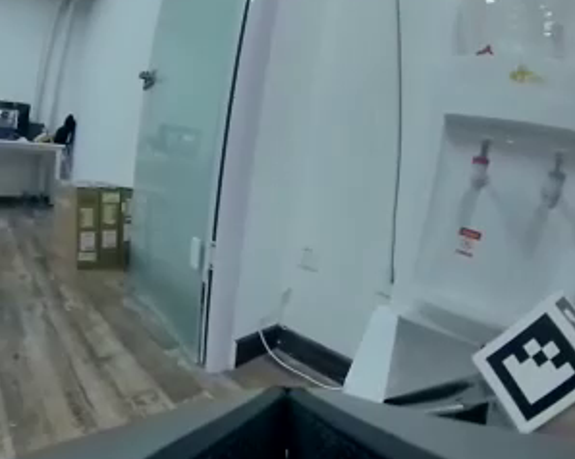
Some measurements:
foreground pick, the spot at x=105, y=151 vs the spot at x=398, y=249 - The spot at x=398, y=249
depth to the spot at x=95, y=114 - 221.6 cm
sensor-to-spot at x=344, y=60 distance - 82.0 cm
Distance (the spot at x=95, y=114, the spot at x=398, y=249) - 269.4 cm
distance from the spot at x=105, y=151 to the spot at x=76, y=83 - 156.1 cm
